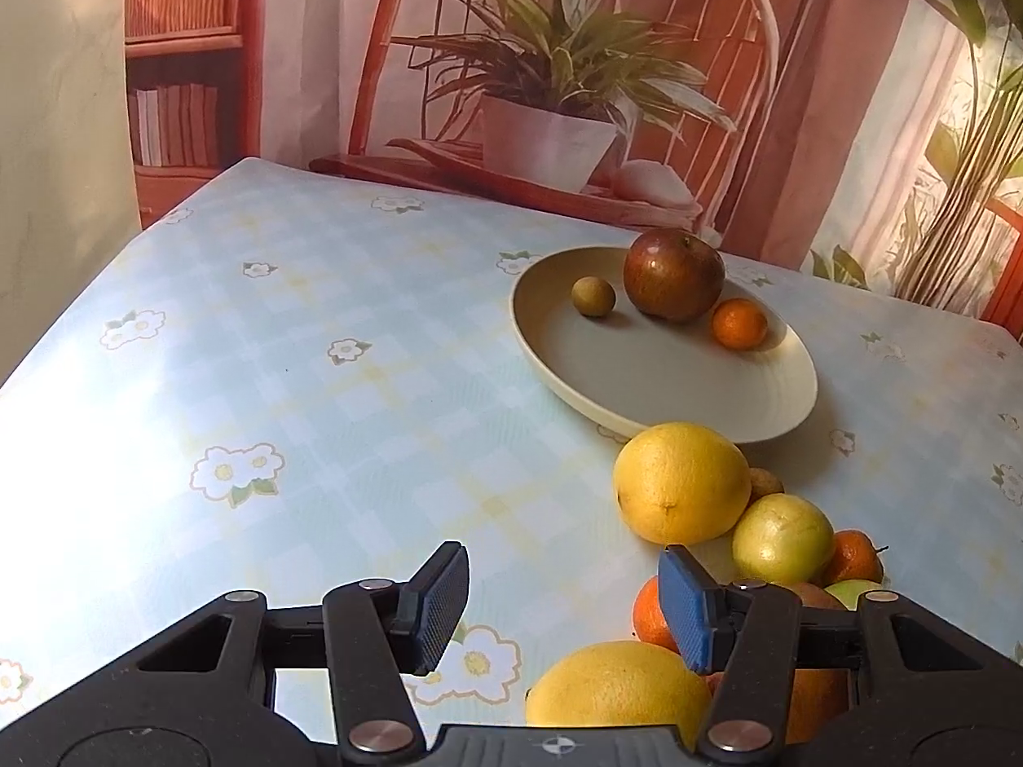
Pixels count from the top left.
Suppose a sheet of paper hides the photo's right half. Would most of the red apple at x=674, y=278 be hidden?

yes

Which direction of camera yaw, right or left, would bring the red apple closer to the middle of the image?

right

